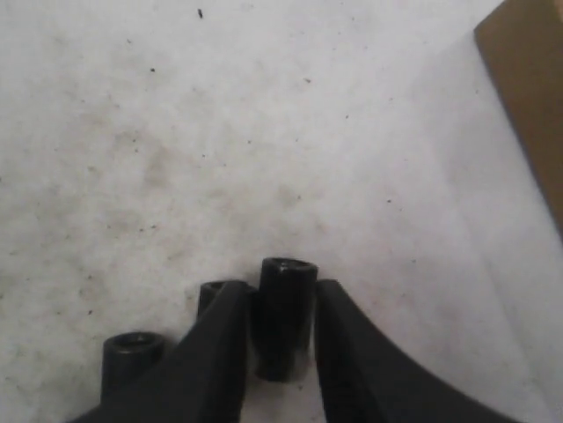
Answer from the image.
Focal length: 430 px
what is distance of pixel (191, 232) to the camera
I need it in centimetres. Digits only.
13.9
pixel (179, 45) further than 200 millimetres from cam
no
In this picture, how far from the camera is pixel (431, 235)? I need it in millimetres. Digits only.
145
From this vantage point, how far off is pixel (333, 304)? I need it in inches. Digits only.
3.9
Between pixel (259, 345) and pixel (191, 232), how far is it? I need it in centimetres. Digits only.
4.1
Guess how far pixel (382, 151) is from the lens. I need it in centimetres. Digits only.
14.4
